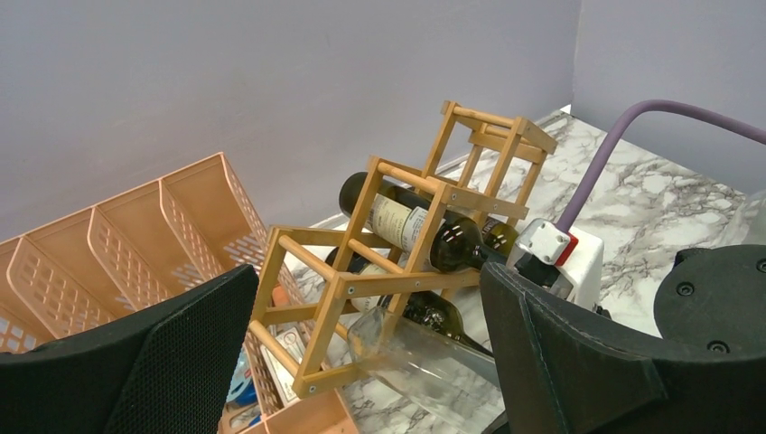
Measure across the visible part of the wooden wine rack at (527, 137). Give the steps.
True size ≈ 40.8 cm
Opposite edges: (265, 344), (535, 126)
Size in the image = √((535 − 265)² + (344 − 126)²) = 347 px
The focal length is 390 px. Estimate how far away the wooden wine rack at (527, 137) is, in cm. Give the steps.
Distance = focal length × true size ÷ size in the image = 390 × 40.8 ÷ 347 = 45.9 cm
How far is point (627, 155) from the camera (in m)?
0.752
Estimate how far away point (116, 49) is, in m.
0.501
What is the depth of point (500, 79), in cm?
80.3
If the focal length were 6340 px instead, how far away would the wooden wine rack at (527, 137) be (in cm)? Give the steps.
Distance = focal length × true size ÷ size in the image = 6340 × 40.8 ÷ 347 = 745.5 cm
